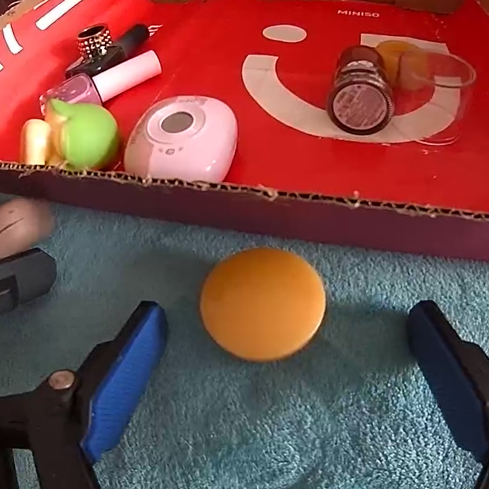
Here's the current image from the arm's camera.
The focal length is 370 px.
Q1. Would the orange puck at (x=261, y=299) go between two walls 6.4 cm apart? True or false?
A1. True.

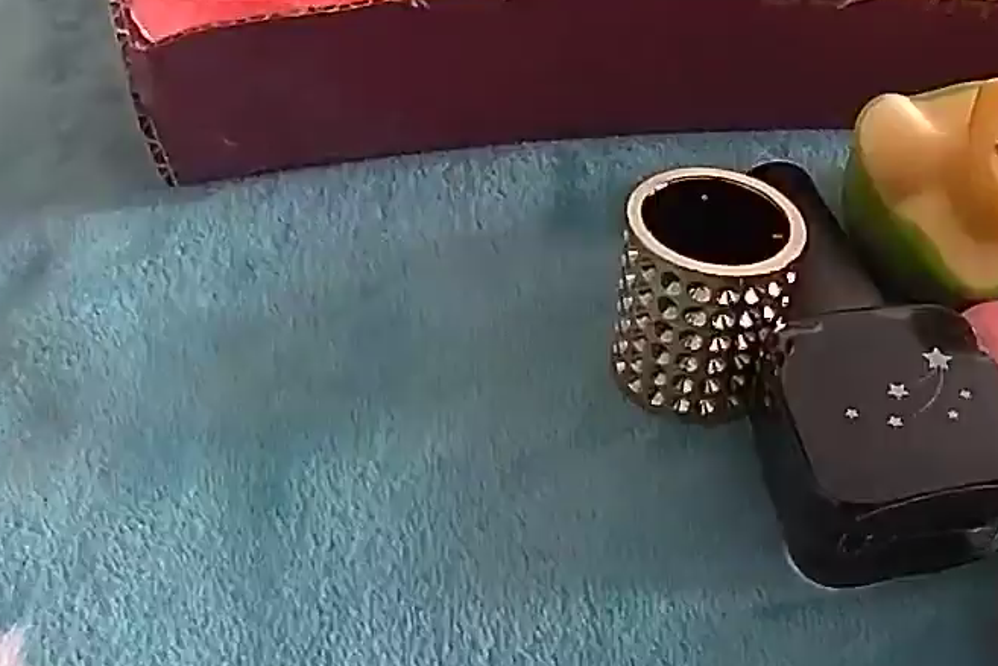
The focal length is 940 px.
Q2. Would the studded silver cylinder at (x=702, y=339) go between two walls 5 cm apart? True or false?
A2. True.

